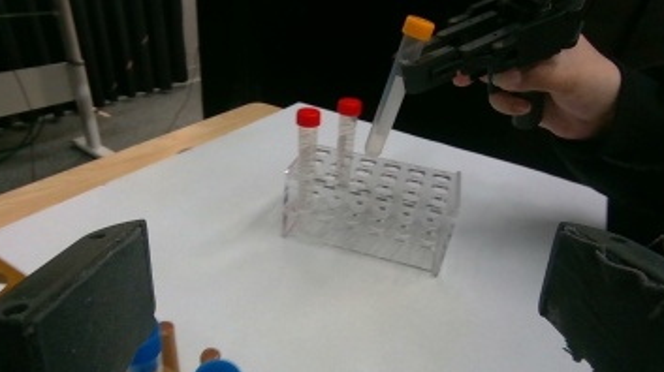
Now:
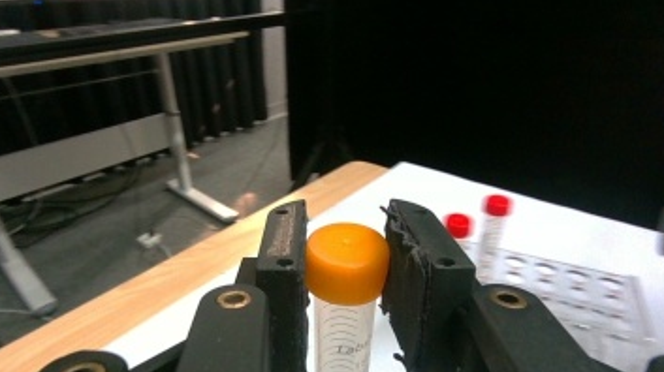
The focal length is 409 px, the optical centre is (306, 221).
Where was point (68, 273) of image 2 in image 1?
out of view
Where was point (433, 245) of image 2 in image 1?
on the gripper
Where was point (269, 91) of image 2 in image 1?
[189, 51]
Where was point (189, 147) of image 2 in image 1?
[97, 103]
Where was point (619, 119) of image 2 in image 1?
hidden
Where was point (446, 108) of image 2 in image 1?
[355, 68]
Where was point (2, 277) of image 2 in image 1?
out of view
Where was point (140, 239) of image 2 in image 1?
hidden
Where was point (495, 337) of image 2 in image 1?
on the gripper
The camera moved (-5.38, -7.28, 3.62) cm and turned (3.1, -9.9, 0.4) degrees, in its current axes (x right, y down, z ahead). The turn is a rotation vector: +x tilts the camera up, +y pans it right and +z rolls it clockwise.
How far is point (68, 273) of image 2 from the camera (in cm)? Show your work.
Same point in image 1: out of view, so can't triangulate
Depth ~ 146.8 cm
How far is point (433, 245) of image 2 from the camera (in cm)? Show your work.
Same point in image 1: it moves with the camera, so can't triangulate
Depth ~ 7.8 cm
